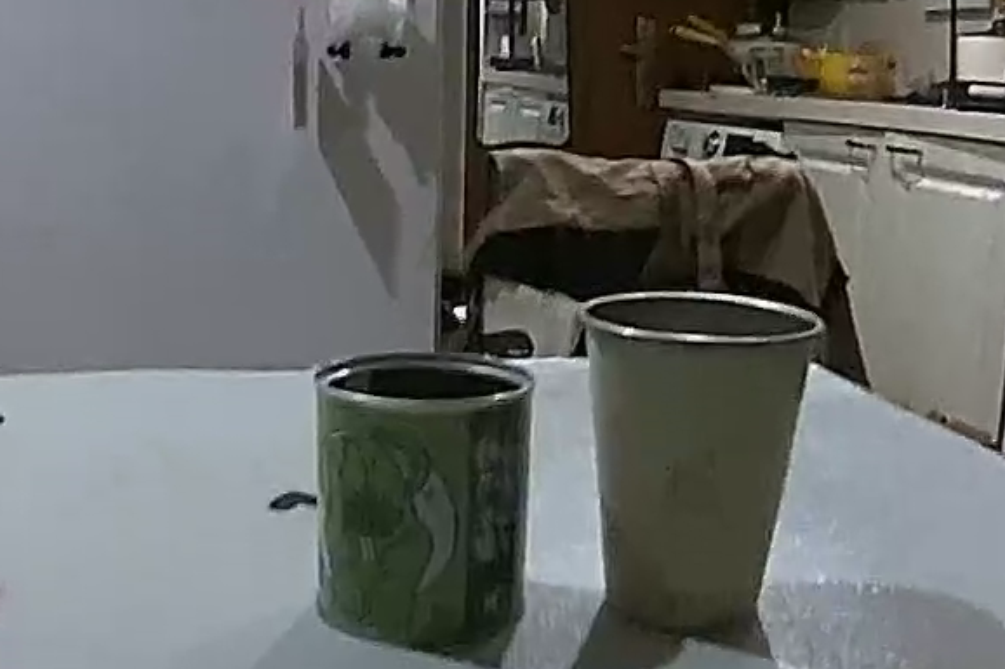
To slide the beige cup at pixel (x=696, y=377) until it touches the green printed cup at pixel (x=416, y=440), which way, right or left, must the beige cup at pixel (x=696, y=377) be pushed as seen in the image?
Left
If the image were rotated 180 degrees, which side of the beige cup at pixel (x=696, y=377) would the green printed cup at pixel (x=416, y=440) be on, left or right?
Right
